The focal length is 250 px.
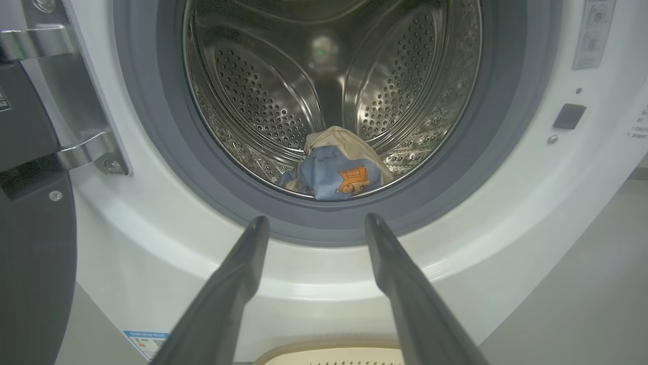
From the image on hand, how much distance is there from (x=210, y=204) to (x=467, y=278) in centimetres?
31.4

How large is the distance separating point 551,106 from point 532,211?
11.0 cm

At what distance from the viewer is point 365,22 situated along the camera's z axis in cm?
46.1

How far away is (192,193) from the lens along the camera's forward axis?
0.774 ft

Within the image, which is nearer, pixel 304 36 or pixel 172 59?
pixel 172 59

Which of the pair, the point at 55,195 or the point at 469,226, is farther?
the point at 469,226

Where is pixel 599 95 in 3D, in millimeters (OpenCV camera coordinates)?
(235, -88, 199)

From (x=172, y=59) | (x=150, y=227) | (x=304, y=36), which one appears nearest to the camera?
(x=172, y=59)

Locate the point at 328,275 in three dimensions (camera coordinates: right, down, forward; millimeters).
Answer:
(3, 101, 315)

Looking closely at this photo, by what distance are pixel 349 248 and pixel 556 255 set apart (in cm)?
25.5

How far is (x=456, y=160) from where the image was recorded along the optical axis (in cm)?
26.2

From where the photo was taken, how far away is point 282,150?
1.958 feet

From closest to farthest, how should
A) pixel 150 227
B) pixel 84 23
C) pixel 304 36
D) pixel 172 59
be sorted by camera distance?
pixel 84 23 < pixel 172 59 < pixel 150 227 < pixel 304 36

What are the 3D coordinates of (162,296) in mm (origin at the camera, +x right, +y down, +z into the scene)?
(-201, 123, 295)

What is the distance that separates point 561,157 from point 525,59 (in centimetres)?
11.5

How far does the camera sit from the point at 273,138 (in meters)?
0.583

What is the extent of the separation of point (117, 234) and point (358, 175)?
280mm

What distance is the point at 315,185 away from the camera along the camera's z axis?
1.107 ft

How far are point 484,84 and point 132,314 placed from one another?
1.612ft

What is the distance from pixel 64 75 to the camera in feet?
0.523

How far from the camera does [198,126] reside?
253mm

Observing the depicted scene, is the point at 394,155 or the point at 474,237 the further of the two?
the point at 394,155

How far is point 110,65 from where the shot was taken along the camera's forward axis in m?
0.170
